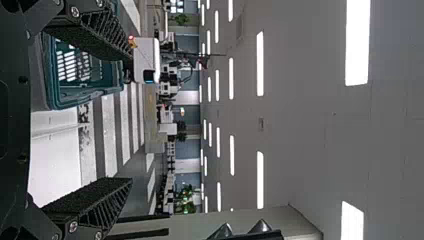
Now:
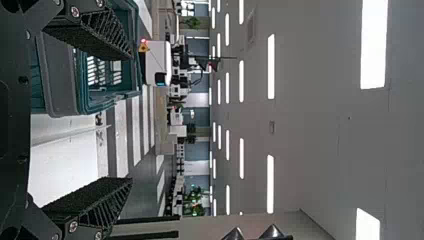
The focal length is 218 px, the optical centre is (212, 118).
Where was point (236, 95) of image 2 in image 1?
[226, 92]
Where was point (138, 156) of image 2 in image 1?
[127, 155]
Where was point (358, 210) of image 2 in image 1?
[343, 203]
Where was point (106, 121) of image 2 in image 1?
[93, 119]
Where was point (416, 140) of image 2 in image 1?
[396, 134]
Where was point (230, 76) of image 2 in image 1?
[220, 73]
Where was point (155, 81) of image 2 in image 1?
[144, 78]
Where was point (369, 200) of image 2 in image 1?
[353, 193]
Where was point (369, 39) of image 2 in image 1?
[353, 37]
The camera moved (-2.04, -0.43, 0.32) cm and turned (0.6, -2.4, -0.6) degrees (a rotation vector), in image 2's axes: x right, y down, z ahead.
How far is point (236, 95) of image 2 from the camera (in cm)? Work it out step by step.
Same point in image 1: (226, 92)
Lens distortion: small
With the camera's turn undone = (226, 92) rotated by (-0.6, 2.4, 0.6) degrees = (235, 94)
Shift in x = 235 - 236 = -1 px, too small to triangulate
Depth by eye: about 741.0 cm
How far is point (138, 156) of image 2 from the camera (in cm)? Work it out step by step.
Same point in image 1: (127, 155)
Lens distortion: small
With the camera's turn undone = (127, 155) rotated by (-0.6, 2.4, 0.6) degrees = (137, 156)
Shift in x = 137 - 138 = -1 px, too small to triangulate
Depth by eye: about 437.2 cm
